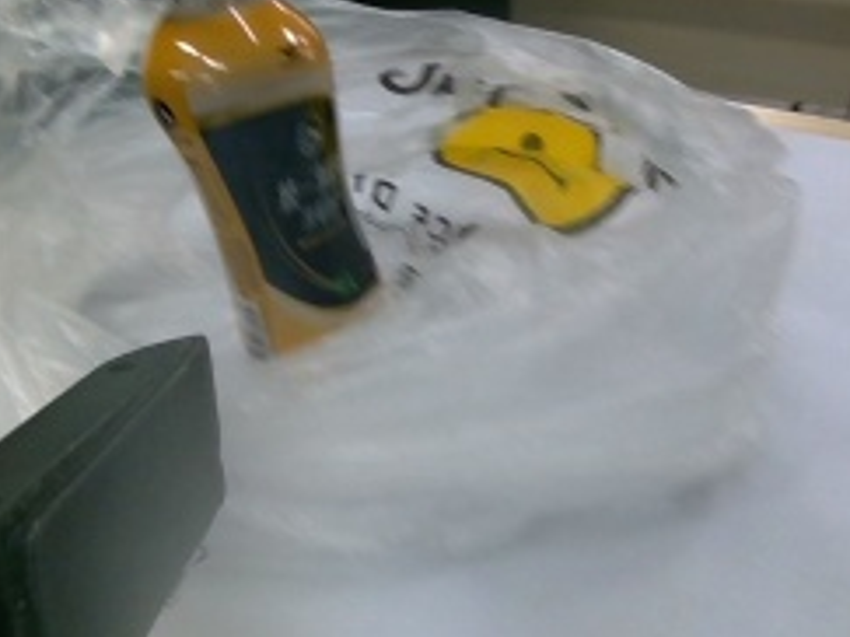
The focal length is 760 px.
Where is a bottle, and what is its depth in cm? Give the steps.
Location: (260, 173)
Edges: (175, 149), (334, 85)
Span in pixels = √((334 - 175)² + (149 - 85)²) = 171 px
True span ≈ 5.4 cm
Depth = focal length × true span / span in pixels = 760 × 5.4 / 171 = 24.0 cm
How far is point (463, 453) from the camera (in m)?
0.24
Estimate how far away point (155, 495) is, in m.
0.08
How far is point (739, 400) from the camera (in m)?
0.26
